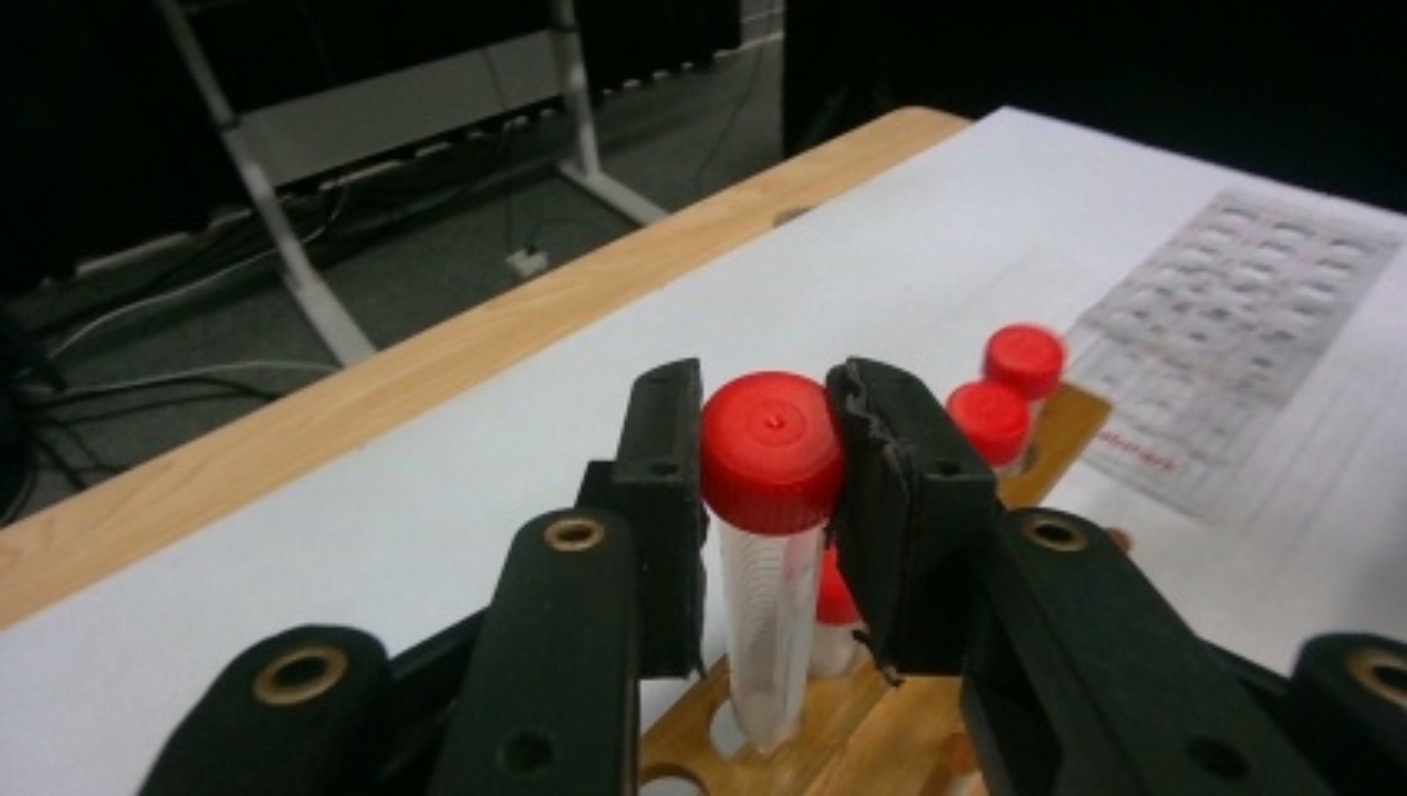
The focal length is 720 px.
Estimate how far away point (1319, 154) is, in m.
0.878
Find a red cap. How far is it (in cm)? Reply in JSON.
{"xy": [768, 446], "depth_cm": 8.8}
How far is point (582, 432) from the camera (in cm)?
36.8
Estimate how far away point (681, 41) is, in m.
2.454
